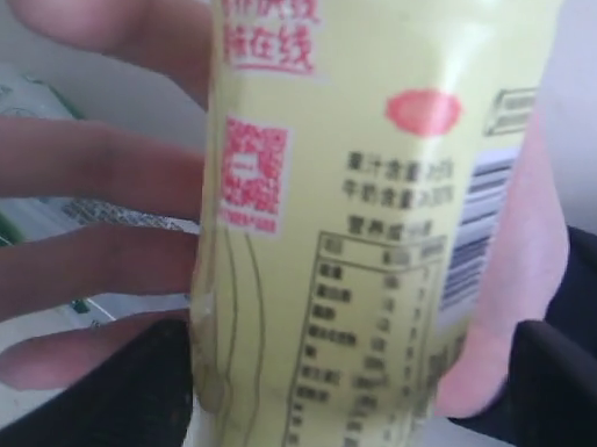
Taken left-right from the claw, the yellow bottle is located 0.004 metres right.
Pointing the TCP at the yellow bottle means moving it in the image up.
